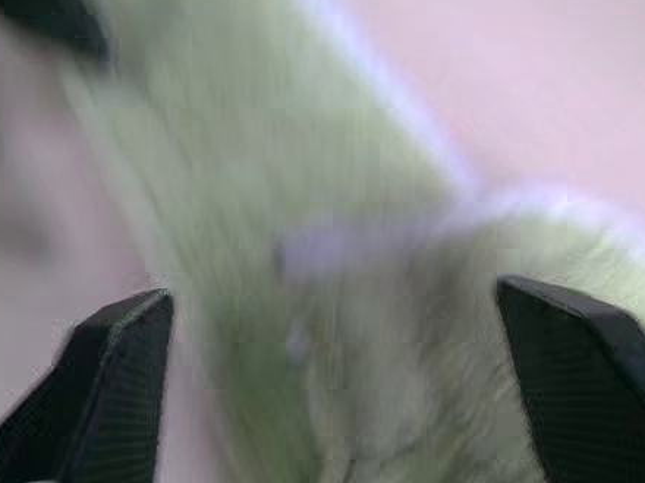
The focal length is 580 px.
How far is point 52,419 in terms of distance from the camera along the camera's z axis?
0.200ft

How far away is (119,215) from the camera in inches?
6.45

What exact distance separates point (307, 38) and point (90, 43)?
9.5cm

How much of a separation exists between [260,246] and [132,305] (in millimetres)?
76

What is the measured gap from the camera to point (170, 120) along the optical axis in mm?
188

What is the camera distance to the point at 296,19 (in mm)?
235

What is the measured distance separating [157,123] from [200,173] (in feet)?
0.082

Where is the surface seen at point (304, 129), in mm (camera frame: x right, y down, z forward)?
(-6, -38, 197)

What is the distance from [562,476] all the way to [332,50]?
0.184m

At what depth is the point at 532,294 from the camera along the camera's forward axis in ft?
0.309

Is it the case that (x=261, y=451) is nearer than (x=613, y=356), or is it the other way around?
(x=613, y=356)

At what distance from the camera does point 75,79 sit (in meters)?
0.190

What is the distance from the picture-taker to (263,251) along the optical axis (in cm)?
16.1

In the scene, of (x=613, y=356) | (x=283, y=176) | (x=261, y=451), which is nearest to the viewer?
(x=613, y=356)

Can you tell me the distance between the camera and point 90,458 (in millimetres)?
60

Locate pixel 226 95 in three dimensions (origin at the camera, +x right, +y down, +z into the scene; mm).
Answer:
(-33, -50, 200)

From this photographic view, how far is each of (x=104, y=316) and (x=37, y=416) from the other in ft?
0.066

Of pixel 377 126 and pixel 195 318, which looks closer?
pixel 195 318

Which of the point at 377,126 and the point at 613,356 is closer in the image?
the point at 613,356

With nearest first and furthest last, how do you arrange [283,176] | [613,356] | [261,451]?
[613,356] → [261,451] → [283,176]

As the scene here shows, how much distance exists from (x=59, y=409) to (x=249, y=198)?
11.7 centimetres

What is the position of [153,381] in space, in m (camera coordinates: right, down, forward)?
(-0.026, 0.022, 0.086)

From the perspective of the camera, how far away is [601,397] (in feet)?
0.237
